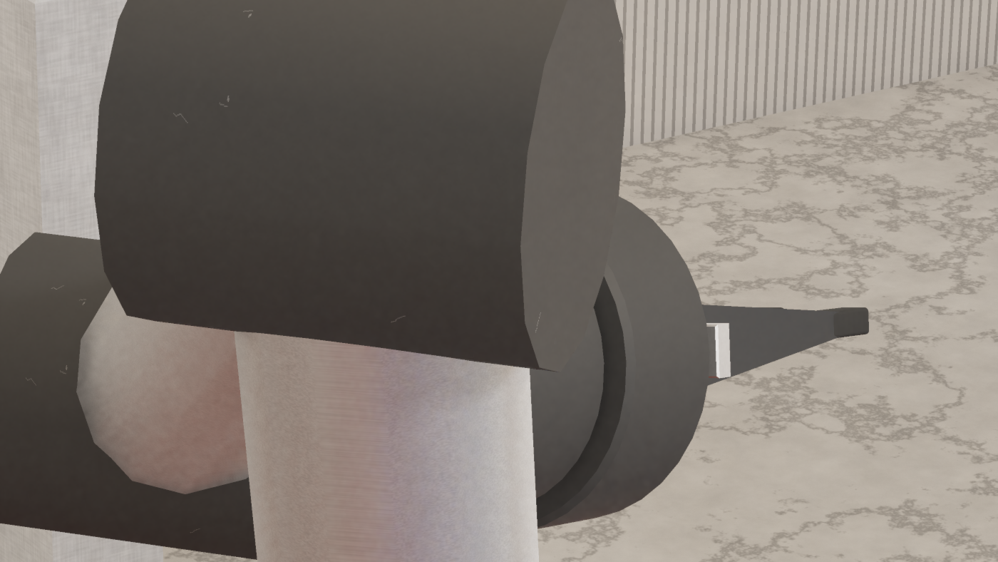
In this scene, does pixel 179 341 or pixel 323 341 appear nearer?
pixel 323 341

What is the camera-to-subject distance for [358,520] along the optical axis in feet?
2.05

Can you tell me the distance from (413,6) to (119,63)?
0.153 ft

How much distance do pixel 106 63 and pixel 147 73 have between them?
2.31 meters

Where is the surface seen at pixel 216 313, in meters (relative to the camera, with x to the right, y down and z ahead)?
(-0.045, 0.005, 0.606)

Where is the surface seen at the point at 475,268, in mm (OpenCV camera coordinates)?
(-4, -2, 581)

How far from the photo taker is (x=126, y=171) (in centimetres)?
59.2

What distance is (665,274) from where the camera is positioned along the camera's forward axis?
0.90 metres

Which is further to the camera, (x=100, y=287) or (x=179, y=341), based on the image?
(x=100, y=287)

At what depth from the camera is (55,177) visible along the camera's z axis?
289.5 centimetres

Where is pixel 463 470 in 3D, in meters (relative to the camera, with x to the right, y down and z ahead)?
(-0.006, 0.031, 0.624)

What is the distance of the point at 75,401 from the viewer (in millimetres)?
784

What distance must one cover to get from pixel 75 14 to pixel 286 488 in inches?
89.03

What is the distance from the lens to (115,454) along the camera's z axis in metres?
0.78

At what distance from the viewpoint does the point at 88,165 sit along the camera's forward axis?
291.0 centimetres

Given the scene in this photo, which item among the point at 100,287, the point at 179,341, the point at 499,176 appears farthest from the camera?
the point at 100,287

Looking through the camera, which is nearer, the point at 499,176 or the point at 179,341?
the point at 499,176

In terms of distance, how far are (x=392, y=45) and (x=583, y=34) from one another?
3.3cm

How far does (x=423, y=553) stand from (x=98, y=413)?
0.516ft

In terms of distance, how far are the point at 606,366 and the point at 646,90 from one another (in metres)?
3.96

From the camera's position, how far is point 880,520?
12.553 ft

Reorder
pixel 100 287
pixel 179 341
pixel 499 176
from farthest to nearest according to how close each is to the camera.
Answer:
pixel 100 287 > pixel 179 341 > pixel 499 176

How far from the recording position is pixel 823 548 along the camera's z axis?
3.77 meters
